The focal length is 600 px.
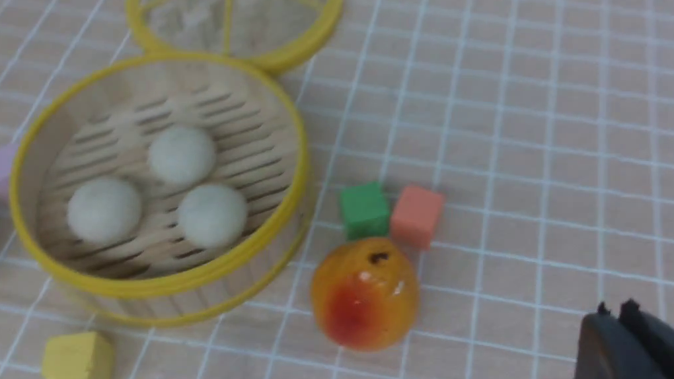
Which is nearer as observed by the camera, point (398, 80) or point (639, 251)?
point (639, 251)

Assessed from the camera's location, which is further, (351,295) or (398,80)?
(398,80)

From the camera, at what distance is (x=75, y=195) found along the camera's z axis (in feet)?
1.53

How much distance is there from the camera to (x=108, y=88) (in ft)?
1.78

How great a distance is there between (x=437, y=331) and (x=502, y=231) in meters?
0.11

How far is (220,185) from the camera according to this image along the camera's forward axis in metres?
0.47

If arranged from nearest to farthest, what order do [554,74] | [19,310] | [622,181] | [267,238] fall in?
1. [267,238]
2. [19,310]
3. [622,181]
4. [554,74]

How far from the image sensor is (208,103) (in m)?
0.56

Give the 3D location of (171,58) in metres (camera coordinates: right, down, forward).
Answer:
(-0.144, -0.114, 0.542)

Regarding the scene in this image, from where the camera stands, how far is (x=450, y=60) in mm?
616

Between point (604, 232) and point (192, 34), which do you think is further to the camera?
point (192, 34)

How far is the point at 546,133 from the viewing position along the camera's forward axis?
559 millimetres

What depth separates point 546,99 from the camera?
0.58 metres

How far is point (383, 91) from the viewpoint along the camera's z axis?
598 millimetres

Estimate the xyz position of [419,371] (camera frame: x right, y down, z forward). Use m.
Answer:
(0.061, 0.135, 0.438)

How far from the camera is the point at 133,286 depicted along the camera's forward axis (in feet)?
1.37

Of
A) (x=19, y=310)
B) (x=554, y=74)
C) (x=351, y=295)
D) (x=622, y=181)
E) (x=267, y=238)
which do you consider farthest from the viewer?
(x=554, y=74)

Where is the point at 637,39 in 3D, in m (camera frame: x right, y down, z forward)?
(0.315, -0.157, 0.617)

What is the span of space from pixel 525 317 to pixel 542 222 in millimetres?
91

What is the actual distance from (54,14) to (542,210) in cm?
54.6

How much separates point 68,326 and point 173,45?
0.928ft

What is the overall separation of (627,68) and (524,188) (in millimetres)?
189

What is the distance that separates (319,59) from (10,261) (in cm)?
33.6
